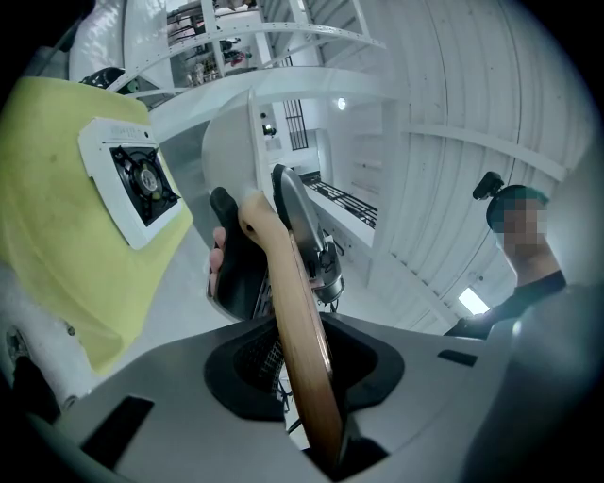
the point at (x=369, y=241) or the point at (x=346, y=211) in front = point at (x=369, y=241)
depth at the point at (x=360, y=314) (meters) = 2.81
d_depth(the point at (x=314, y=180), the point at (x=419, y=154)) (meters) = 4.97
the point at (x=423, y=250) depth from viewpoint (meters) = 1.64
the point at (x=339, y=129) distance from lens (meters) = 4.89
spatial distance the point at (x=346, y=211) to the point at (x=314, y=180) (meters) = 3.43
